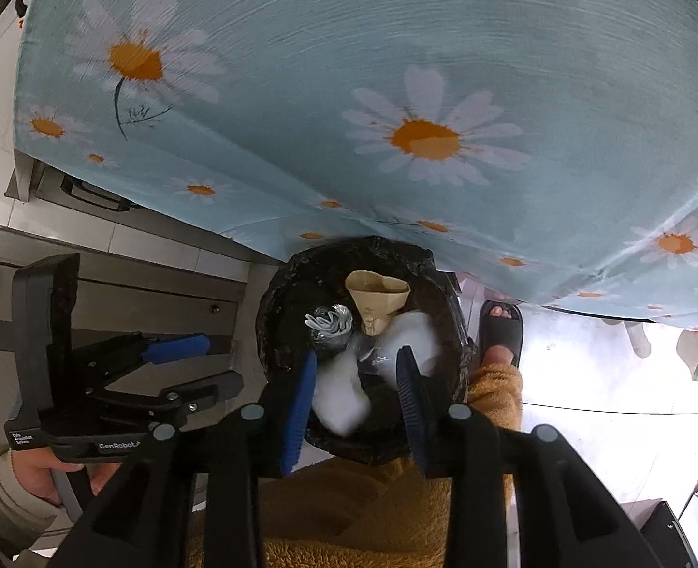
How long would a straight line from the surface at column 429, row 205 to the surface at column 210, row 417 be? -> Approx. 1.221 m.
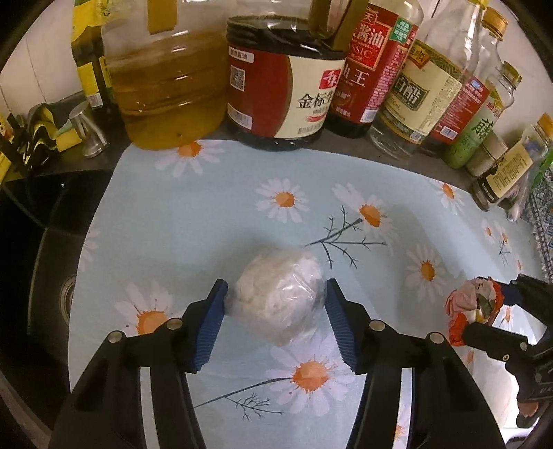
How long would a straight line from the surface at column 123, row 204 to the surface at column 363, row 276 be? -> Approx. 0.200 m.
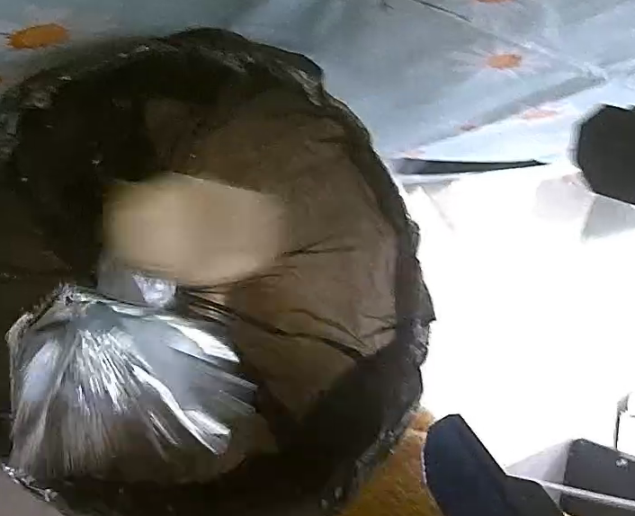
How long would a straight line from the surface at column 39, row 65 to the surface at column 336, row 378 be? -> Approx. 0.233 m.
